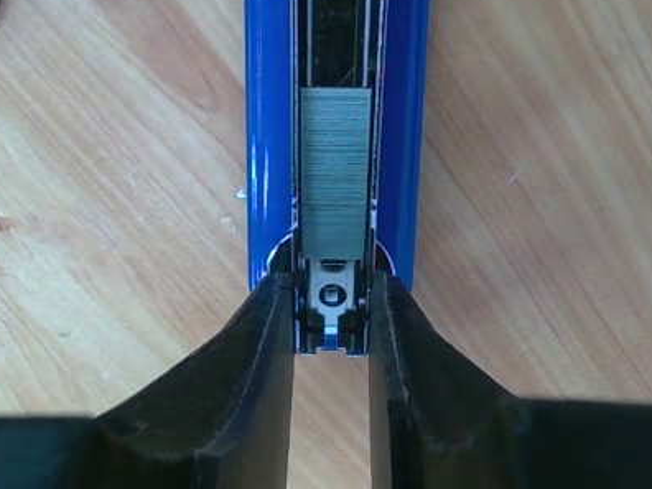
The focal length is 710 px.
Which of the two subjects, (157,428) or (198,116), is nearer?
(157,428)

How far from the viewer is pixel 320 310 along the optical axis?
0.448 ft

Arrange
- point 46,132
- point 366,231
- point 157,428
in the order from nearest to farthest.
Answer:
point 157,428, point 366,231, point 46,132

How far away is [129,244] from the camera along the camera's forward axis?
0.162m

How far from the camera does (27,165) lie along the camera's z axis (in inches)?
6.03

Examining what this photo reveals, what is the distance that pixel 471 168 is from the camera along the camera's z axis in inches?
5.96

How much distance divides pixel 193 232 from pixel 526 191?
0.074m

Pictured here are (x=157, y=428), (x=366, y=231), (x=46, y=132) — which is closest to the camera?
(x=157, y=428)

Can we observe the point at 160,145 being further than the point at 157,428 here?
Yes

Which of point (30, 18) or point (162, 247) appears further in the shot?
point (162, 247)

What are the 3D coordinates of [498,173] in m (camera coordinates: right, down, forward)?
(0.037, -0.015, 0.152)

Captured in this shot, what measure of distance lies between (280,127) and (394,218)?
3.0cm

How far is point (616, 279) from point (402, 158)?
0.201 feet

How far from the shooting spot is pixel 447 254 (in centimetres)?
16.2

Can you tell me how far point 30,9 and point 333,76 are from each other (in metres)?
0.066

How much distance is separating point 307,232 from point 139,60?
0.051 metres

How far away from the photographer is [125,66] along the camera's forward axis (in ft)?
0.466

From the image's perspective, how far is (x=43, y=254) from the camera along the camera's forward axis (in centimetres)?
16.4

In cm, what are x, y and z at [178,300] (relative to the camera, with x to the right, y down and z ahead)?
(-3.5, 1.3, 16.9)

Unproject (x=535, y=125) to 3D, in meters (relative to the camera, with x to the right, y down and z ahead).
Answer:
(0.044, -0.025, 0.146)

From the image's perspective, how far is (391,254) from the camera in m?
0.150

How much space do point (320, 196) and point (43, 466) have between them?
95 mm

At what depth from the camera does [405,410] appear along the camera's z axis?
0.260 feet
